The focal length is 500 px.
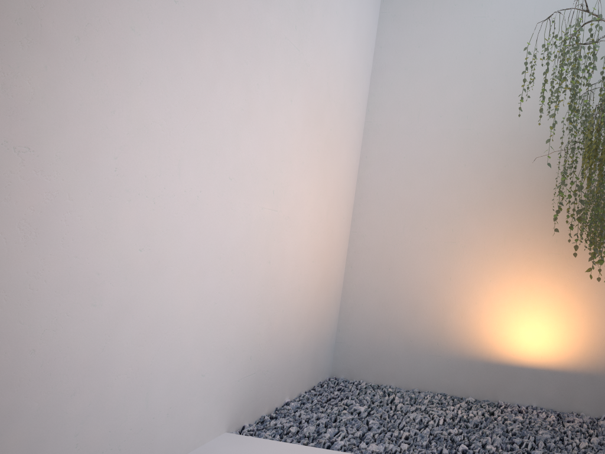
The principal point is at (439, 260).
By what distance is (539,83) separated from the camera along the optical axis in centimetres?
377

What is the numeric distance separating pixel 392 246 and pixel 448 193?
1.94 ft

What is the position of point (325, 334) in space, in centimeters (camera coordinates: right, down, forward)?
(-85, 55, 368)

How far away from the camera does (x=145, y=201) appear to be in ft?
5.65

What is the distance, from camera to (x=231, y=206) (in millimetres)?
2249

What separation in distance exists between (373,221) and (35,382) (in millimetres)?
2660

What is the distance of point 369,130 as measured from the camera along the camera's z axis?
3.93 meters

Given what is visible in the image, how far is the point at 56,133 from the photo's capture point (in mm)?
1362

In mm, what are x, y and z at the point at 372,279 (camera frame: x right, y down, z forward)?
(-545, 151, 3893)

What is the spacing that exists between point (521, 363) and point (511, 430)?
70 cm

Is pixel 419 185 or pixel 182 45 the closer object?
pixel 182 45

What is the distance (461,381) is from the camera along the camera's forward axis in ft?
12.4

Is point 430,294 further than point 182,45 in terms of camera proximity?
Yes

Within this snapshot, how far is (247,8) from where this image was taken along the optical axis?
7.12 feet

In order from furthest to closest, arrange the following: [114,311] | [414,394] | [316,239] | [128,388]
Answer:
[414,394]
[316,239]
[128,388]
[114,311]

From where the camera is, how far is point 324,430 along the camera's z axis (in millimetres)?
2733

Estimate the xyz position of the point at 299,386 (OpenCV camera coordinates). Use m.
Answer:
(-0.94, 0.84, 3.30)

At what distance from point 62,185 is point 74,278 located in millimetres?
278

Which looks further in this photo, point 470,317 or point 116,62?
point 470,317

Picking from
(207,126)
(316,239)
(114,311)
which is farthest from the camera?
(316,239)

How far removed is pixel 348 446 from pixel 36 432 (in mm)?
1401

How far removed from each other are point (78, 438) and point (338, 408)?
5.68ft

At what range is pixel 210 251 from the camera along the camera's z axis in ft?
7.00
